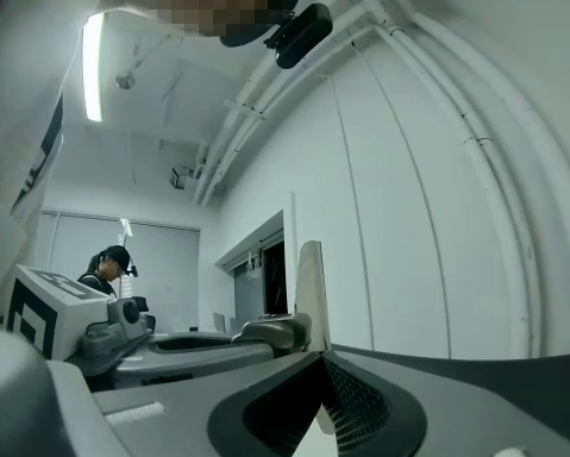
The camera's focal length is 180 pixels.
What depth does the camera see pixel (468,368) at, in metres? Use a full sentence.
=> Pixel (468,368) lies at roughly 0.149 m from the camera.
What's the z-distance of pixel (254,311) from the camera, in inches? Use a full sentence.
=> Seen from the camera, pixel (254,311) lies at a depth of 81.9 in.
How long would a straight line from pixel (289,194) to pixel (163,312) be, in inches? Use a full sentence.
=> In the real scene, pixel (289,194) and pixel (163,312) are separated by 101.0 in, point to point.
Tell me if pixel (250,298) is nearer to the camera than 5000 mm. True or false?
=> true
